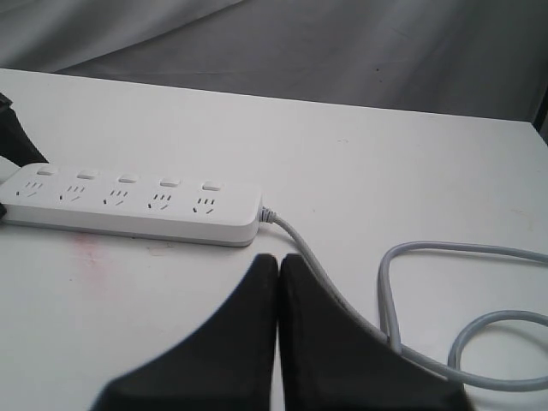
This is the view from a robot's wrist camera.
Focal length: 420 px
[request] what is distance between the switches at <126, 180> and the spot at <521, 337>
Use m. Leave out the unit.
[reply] 0.372
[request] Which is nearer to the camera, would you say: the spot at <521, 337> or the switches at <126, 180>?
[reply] spot at <521, 337>
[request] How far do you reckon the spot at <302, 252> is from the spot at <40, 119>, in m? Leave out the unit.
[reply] 0.436
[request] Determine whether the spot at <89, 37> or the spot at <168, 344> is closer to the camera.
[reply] spot at <168, 344>
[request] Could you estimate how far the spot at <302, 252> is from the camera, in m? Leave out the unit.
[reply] 0.389
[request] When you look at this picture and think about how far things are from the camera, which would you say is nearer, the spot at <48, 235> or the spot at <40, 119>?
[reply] spot at <48, 235>
